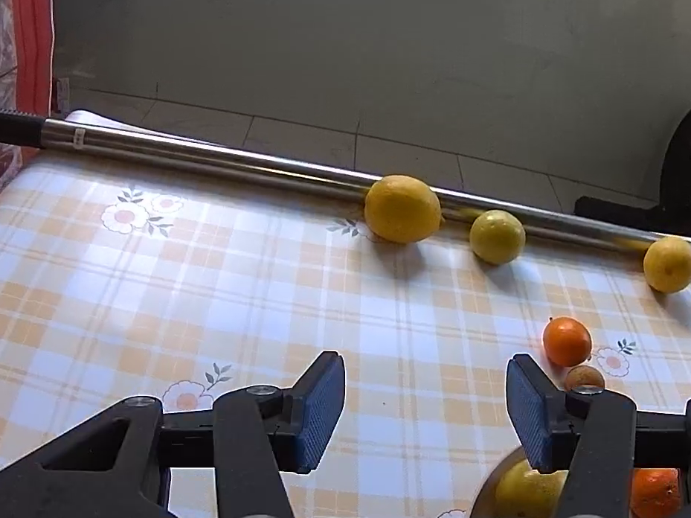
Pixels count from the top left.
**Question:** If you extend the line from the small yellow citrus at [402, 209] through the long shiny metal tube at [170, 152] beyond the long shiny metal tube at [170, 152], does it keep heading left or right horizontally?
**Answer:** Left.

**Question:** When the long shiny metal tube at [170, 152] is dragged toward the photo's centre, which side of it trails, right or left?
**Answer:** Left.

